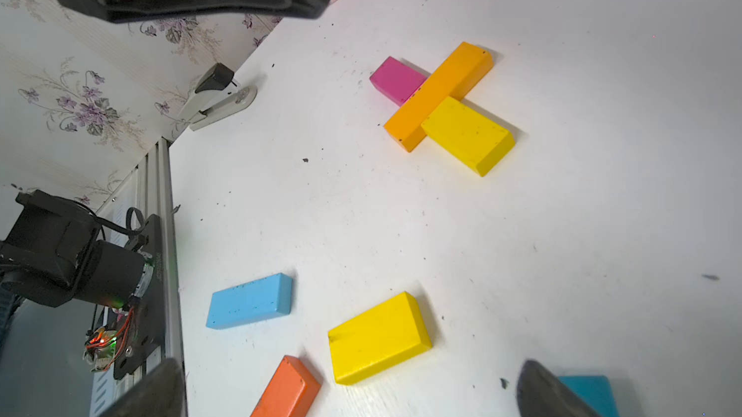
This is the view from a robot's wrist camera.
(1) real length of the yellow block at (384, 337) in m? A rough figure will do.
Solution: about 0.06 m
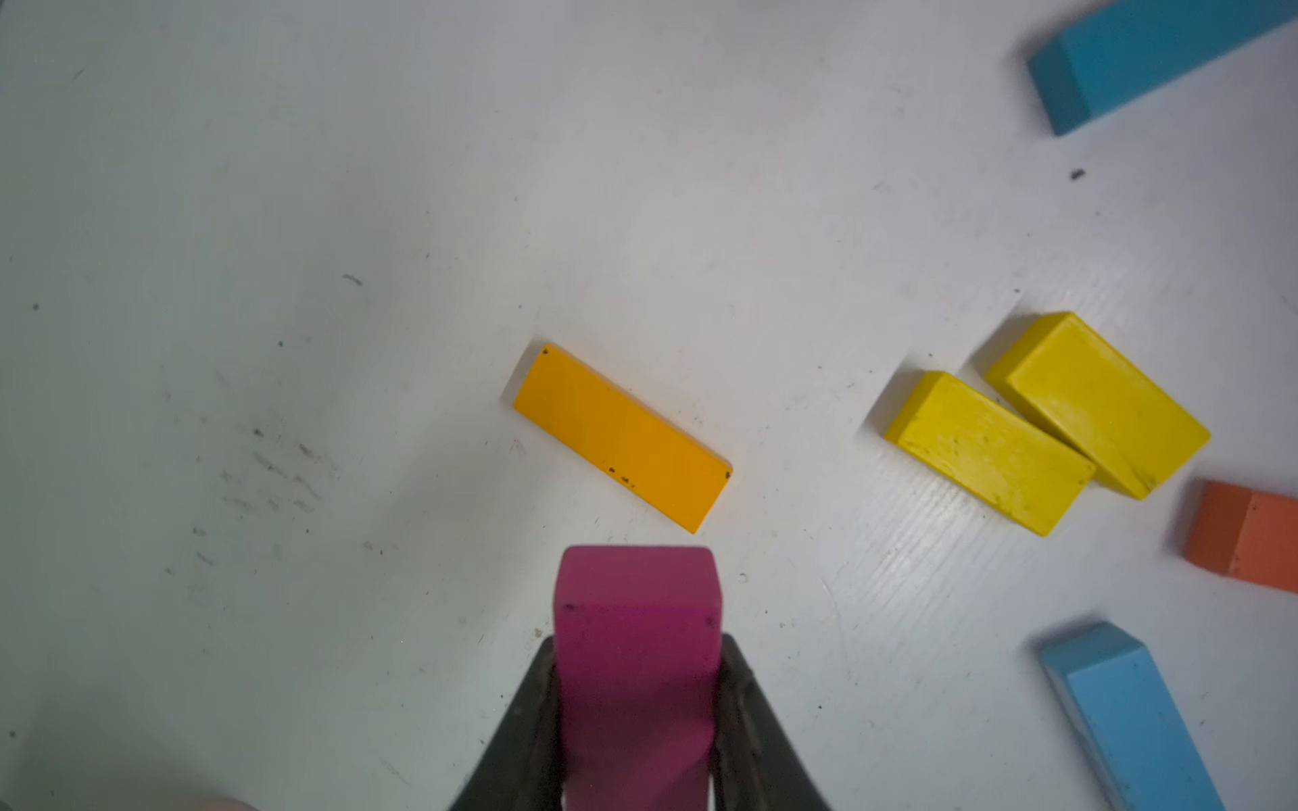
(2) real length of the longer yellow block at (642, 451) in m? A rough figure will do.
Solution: about 0.09 m
